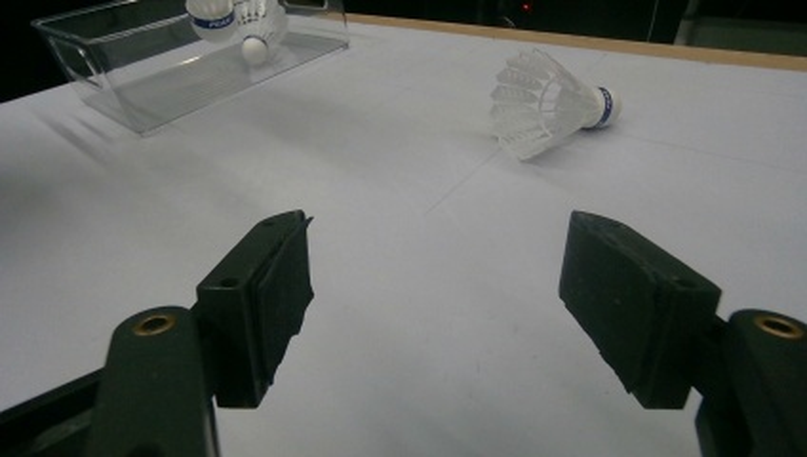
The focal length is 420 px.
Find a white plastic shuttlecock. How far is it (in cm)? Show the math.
Position in the image: (547, 105)
Opposite edges: (530, 52), (566, 136)
Size in the image = √((566 − 530)² + (136 − 52)²) = 91 px
Actual size ≈ 5.3 cm
Distance from the camera = focal length × actual size / size in the image = 420 × 5.3 / 91 = 24.5 cm
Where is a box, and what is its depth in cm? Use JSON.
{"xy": [147, 71], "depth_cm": 32.3}
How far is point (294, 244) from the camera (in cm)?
9.3
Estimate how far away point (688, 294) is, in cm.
5.5
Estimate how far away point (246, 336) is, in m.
0.07
